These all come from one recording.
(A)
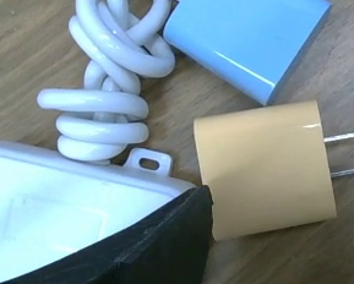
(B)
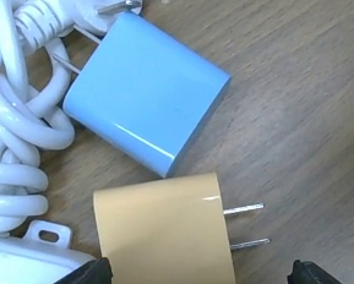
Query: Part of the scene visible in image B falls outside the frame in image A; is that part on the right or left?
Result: Right
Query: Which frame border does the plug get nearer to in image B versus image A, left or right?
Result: Left
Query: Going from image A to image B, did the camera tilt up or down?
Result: Up
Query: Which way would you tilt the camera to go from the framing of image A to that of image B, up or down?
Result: Up
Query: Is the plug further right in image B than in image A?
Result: No
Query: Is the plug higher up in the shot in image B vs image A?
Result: No
